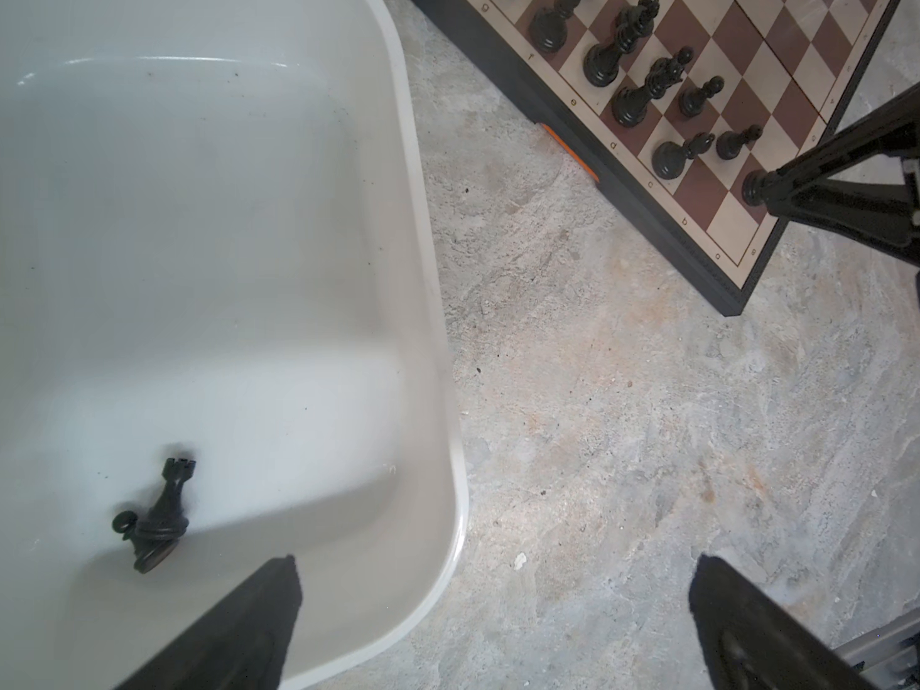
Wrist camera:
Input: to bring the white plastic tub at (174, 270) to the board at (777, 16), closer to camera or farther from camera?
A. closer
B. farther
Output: B.
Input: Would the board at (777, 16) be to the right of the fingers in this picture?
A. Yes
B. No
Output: A.
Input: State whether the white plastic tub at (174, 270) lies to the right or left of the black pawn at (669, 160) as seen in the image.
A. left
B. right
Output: A.
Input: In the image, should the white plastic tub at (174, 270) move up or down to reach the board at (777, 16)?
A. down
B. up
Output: B.
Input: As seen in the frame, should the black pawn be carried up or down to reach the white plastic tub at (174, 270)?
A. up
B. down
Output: B.
